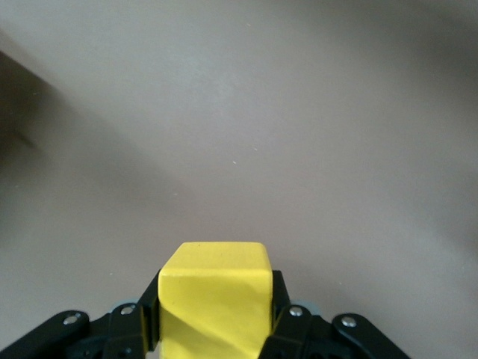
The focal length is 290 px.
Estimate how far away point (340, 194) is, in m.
0.375
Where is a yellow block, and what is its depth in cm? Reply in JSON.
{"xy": [214, 284], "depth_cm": 11.7}
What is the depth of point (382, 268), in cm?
36.8
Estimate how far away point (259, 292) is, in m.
0.118
